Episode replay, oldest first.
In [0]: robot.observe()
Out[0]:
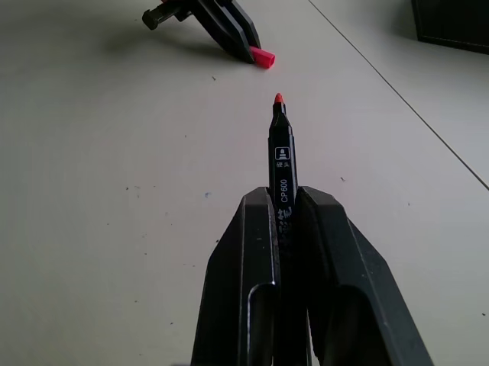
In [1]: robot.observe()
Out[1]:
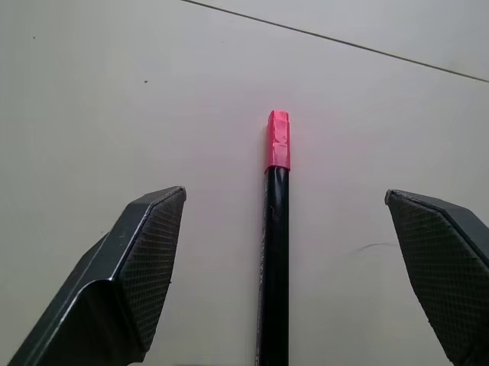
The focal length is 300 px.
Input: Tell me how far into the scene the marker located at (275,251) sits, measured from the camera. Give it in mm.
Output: 116 mm.
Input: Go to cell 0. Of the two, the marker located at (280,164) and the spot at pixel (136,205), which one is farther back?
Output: The spot at pixel (136,205).
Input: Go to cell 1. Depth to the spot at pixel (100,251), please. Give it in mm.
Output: 61 mm.
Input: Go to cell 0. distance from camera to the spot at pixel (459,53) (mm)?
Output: 324 mm.
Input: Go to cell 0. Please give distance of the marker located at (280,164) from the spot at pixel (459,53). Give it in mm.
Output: 346 mm.
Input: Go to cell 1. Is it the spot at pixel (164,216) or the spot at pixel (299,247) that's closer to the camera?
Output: The spot at pixel (164,216).
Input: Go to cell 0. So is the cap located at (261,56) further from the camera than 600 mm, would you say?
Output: No.
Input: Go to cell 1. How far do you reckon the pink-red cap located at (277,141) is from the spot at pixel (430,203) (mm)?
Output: 71 mm.
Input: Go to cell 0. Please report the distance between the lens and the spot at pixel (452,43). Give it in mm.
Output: 319 mm.
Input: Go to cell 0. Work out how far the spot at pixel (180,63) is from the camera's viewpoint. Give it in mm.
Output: 285 mm.
